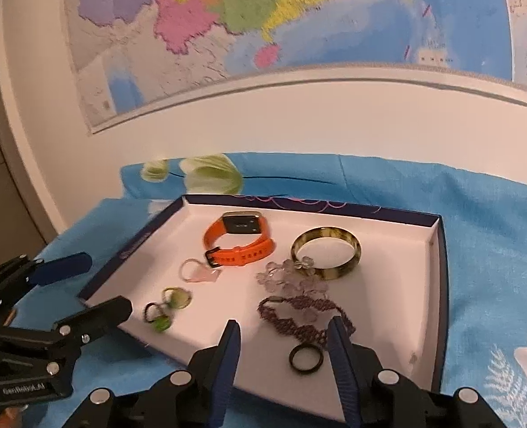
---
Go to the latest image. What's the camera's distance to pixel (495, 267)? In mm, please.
172 millimeters
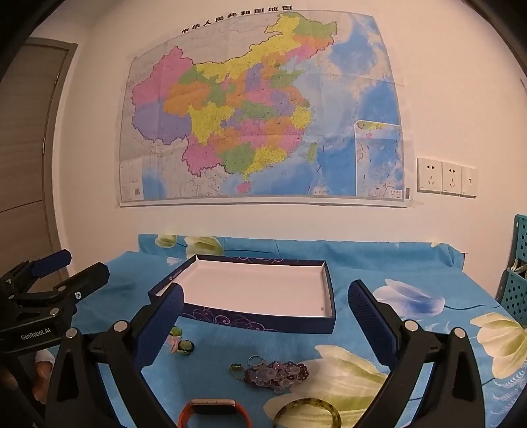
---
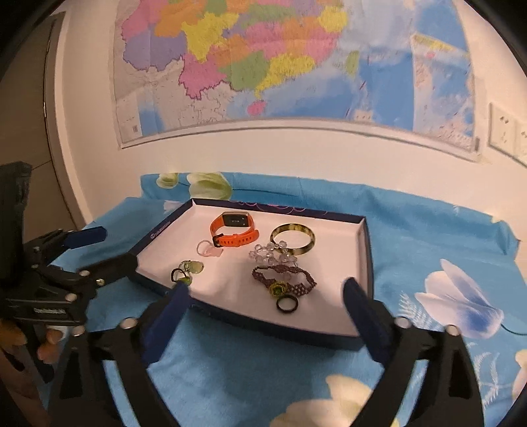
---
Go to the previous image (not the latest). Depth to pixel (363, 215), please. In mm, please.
453 millimeters
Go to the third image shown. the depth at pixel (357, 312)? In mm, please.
86 millimeters
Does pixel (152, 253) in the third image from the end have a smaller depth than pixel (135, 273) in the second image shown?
yes
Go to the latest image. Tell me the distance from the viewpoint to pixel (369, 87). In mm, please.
230 millimeters
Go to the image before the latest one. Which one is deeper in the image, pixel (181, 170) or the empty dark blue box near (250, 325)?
pixel (181, 170)
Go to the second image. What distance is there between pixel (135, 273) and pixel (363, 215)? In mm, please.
571 millimeters
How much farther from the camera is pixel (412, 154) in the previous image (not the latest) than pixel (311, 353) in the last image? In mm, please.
238 millimeters
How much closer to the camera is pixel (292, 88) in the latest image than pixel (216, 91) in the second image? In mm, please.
170 millimeters
